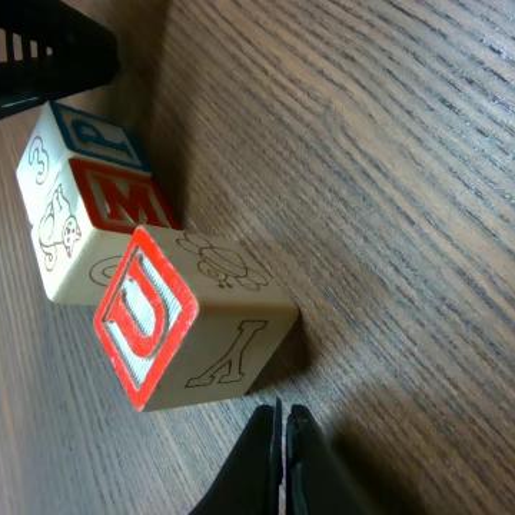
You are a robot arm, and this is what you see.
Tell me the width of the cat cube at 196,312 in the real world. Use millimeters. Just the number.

40

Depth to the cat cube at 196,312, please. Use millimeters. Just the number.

87

